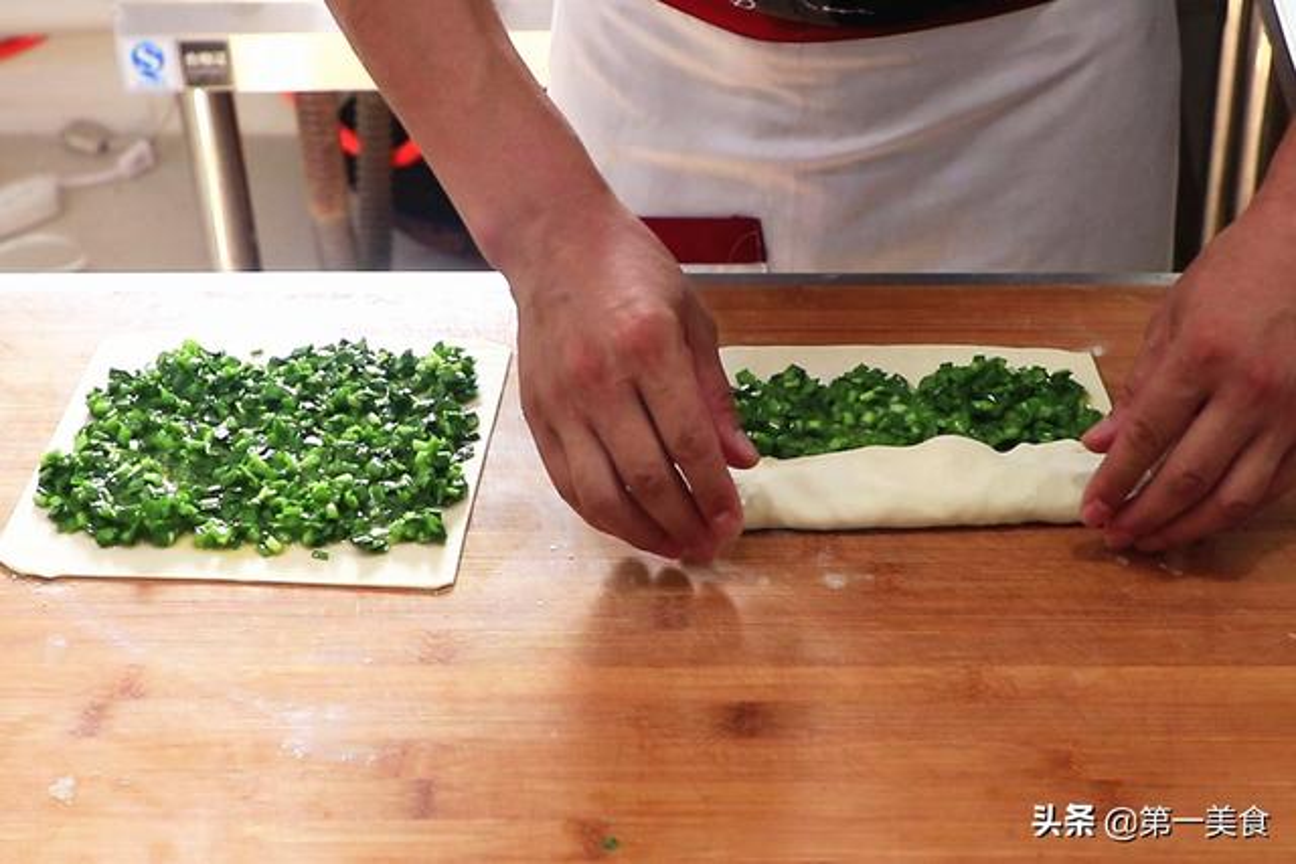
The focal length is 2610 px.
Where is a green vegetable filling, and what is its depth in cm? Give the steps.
Position in the image: (272, 452)
Endpoints: (41, 472), (474, 432)
Span in the image = √((474 − 41)² + (472 − 432)²) = 435 px
Real span ≈ 21.0 cm
Distance = focal length × real span ÷ span in the image = 2610 × 21.0 ÷ 435 = 126.0 cm
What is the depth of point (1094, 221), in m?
1.408
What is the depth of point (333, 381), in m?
1.305
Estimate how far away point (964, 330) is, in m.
1.340
